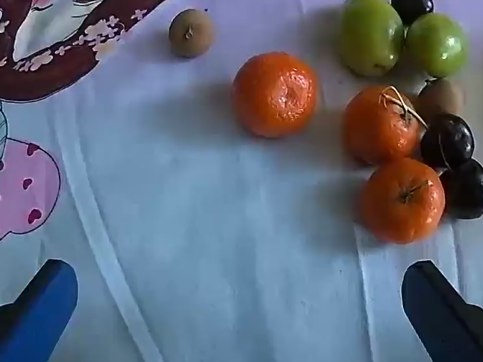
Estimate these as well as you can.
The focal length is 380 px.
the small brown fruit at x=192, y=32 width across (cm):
2.5
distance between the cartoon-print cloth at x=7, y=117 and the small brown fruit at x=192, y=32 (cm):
12.6
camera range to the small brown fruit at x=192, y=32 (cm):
20.0
